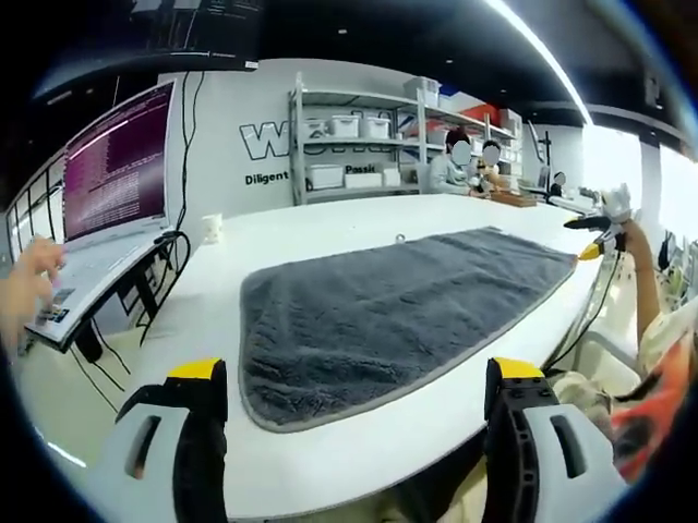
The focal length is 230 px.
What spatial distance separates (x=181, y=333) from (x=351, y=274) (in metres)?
0.285

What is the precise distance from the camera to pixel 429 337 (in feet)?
0.766

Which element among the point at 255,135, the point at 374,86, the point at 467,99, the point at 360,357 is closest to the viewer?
the point at 360,357

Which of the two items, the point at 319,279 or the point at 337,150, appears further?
the point at 337,150

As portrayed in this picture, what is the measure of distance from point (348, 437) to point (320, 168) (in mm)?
2496

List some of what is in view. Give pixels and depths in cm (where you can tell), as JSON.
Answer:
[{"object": "white table", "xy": [327, 229], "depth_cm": 67.8}, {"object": "large monitor", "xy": [115, 163]}, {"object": "grey towel", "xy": [404, 311], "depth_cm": 28.0}, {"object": "laptop", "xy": [82, 288]}]

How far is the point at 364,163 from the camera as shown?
2.899 m

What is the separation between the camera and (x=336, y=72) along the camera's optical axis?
2.271 meters

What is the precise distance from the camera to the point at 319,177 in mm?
2368

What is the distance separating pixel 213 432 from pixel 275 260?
439 millimetres

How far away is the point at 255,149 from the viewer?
2286 mm

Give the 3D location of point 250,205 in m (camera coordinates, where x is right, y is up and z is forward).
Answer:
(-1.212, 0.660, 2.488)

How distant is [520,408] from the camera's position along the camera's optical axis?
5.4 cm

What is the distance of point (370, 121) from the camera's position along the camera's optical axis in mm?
2124

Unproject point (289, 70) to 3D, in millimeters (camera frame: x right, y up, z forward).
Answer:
(-786, 2365, 2054)

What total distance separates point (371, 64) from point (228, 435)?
3.679 m

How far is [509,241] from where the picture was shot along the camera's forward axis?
51.0 centimetres

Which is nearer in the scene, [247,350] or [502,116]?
[247,350]
